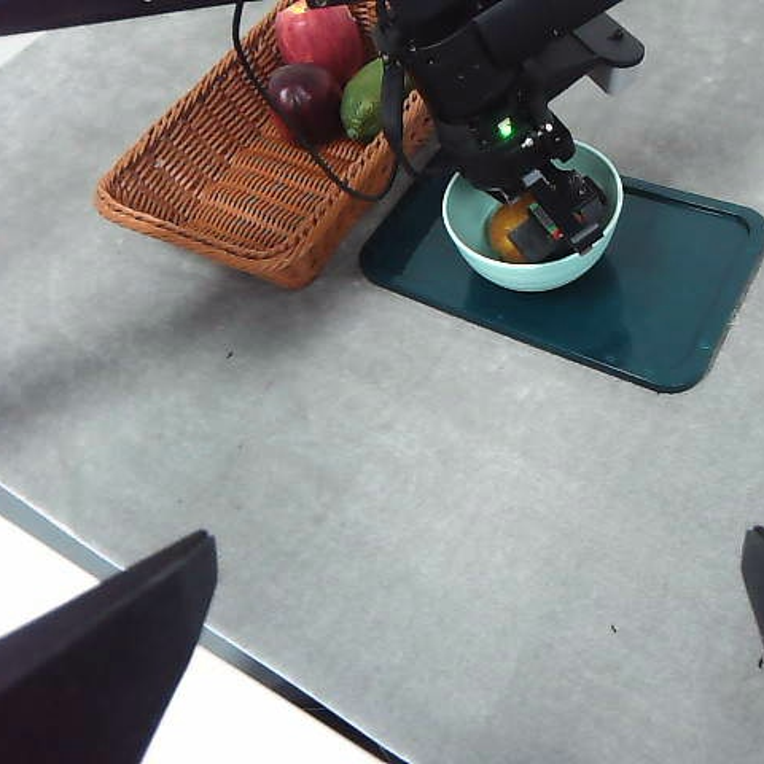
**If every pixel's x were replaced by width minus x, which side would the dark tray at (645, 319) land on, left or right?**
left

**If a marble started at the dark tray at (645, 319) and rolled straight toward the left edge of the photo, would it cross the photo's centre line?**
yes

